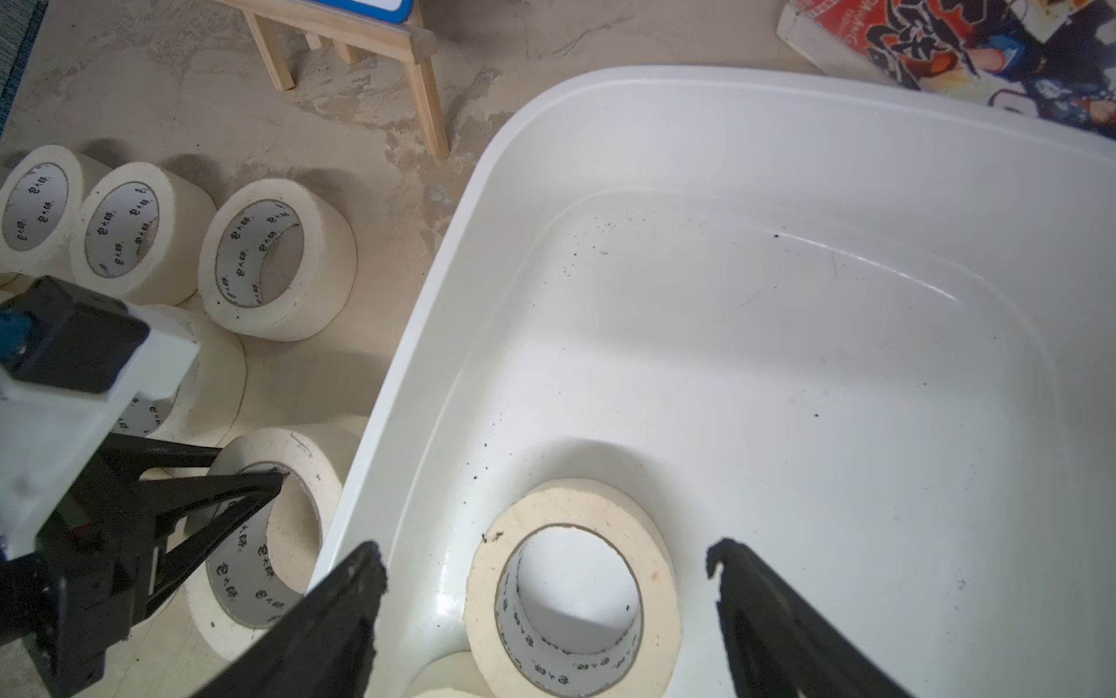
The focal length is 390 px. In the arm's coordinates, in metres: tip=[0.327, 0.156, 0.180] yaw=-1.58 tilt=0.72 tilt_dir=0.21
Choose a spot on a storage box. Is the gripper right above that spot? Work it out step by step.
Storage box: pixel (543, 150)
Where the gripper would land: (591, 509)
Error right in the image ≈ -0.028 m
Error up in the image ≈ 0.192 m
Image right, in the arm's axes = (cos(yaw), sin(yaw)) = (cos(-1.58), sin(-1.58)) = (-0.009, -1.000)
Image up, in the arm's axes = (-sin(yaw), cos(yaw)) = (1.000, -0.009)
Move = error right * image right + error up * image up = -0.028 * (-0.009, -1.000) + 0.192 * (1.000, -0.009) = (0.192, 0.026) m
New position = tip + move = (0.327, 0.156) + (0.192, 0.026) = (0.519, 0.182) m
Distance to move = sqrt(0.192^2 + 0.026^2) = 0.194 m
Lined up (within 0.02 m)? 0.194 >= 0.02, so no
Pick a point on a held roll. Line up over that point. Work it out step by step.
Held roll: pixel (314, 458)
Where the gripper would land: (591, 509)
Error right in the image ≈ -0.158 m
Error up in the image ≈ 0.020 m
Image right, in the arm's axes = (cos(yaw), sin(yaw)) = (cos(-1.58), sin(-1.58)) = (-0.009, -1.000)
Image up, in the arm's axes = (-sin(yaw), cos(yaw)) = (1.000, -0.009)
Move = error right * image right + error up * image up = -0.158 * (-0.009, -1.000) + 0.020 * (1.000, -0.009) = (0.021, 0.158) m
New position = tip + move = (0.327, 0.156) + (0.021, 0.158) = (0.348, 0.314) m
Distance to move = sqrt(0.021^2 + 0.158^2) = 0.159 m
Lined up already (within 0.02 m)? 0.159 >= 0.02, so no
